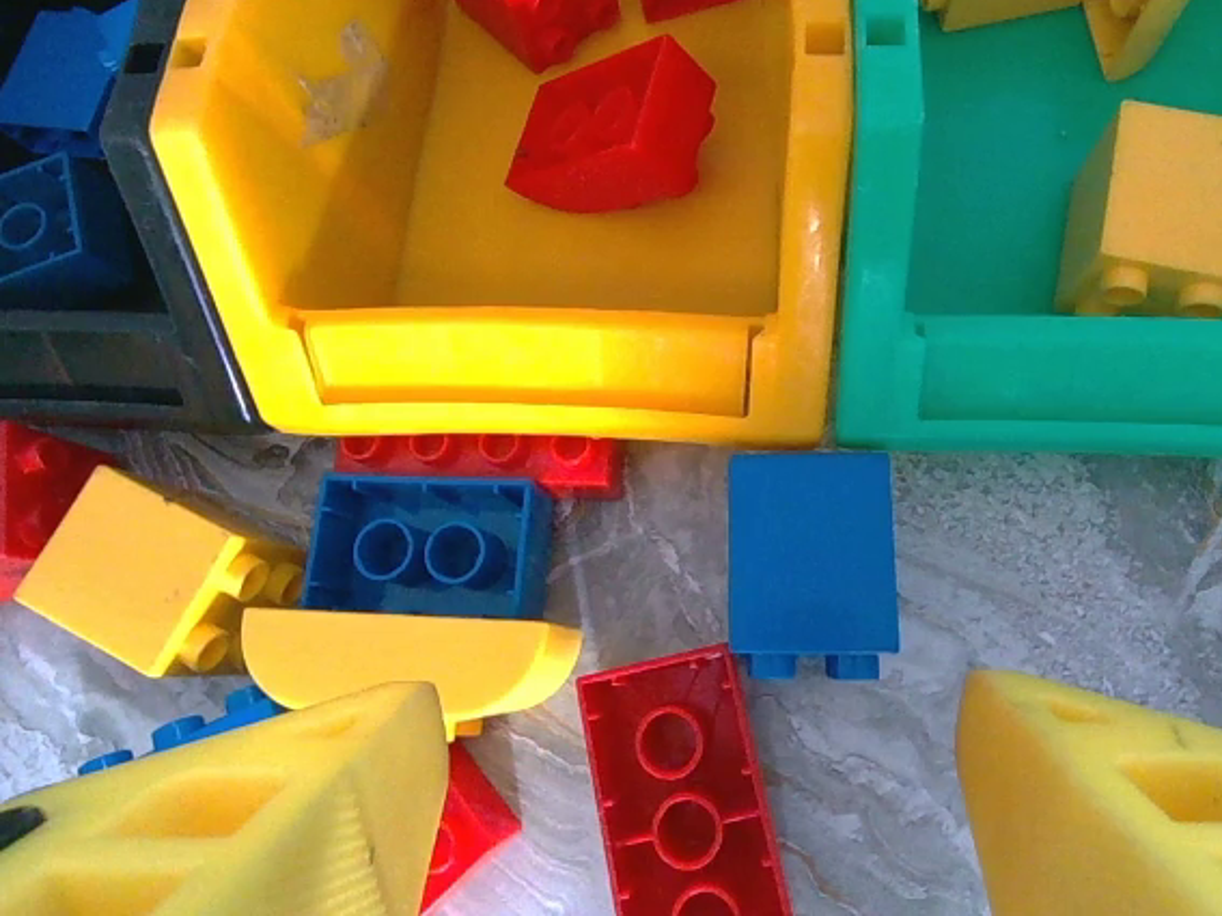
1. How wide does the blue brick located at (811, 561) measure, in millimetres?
31 millimetres
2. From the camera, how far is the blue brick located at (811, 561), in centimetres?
16.1 centimetres
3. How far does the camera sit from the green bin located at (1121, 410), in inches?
6.3 inches
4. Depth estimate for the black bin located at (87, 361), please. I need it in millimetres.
182 millimetres
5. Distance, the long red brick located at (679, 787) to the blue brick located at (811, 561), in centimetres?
5.1 centimetres
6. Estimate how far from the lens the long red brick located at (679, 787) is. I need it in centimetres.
16.2 centimetres
